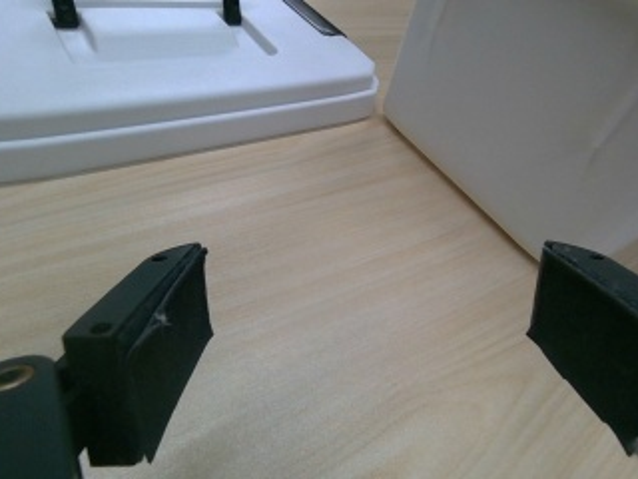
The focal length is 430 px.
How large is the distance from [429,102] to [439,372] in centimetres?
17.5

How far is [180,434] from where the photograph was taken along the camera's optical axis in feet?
0.520

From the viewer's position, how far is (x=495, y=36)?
232 millimetres

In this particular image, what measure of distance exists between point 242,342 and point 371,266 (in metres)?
0.081

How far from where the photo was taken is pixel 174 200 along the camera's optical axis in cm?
23.3

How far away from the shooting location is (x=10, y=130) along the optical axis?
0.211m

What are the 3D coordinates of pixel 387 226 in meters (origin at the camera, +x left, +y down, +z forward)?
(-0.041, -0.008, 0.254)

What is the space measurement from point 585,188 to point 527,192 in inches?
1.27

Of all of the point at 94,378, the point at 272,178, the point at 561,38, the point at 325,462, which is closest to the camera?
the point at 94,378

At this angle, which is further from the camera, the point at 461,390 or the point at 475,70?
the point at 475,70

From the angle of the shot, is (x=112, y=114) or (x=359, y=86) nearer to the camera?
(x=112, y=114)

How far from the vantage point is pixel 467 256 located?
0.828 ft

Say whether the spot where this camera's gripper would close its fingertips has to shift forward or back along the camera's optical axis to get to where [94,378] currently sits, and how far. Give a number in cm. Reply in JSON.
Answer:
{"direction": "back", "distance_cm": 4.9}

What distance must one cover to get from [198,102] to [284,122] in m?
0.058

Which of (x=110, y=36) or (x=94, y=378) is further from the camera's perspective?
(x=110, y=36)

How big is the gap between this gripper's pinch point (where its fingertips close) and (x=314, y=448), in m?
0.089

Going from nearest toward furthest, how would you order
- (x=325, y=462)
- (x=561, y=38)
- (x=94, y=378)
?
1. (x=94, y=378)
2. (x=325, y=462)
3. (x=561, y=38)

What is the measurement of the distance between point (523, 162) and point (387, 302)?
0.374 ft

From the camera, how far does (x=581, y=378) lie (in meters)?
0.082

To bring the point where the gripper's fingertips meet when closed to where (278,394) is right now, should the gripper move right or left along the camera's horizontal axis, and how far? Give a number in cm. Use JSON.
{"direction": "left", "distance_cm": 2.9}

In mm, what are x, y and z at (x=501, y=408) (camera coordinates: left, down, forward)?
(-82, 76, 192)

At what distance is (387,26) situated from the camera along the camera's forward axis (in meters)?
0.436

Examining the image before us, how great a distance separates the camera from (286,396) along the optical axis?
6.91 inches

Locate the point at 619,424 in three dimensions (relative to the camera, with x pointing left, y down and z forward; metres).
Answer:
(-0.052, 0.032, 0.073)

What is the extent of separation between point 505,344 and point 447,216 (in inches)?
3.50

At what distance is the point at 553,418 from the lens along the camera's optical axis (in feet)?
0.634

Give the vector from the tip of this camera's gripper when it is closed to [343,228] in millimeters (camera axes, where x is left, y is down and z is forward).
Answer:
(-2, -14, 132)
